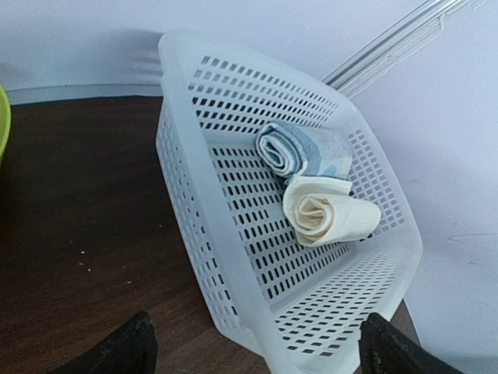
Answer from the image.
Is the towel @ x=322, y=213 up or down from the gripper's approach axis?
down

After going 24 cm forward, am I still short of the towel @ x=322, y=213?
no

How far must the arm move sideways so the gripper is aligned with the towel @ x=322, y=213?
right by 6.9 cm

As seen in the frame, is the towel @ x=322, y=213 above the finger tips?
yes

